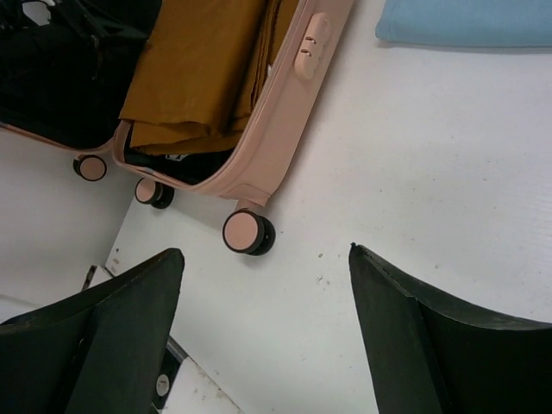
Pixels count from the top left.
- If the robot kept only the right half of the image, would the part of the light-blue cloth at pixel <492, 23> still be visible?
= yes
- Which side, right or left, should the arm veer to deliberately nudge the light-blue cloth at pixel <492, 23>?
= right
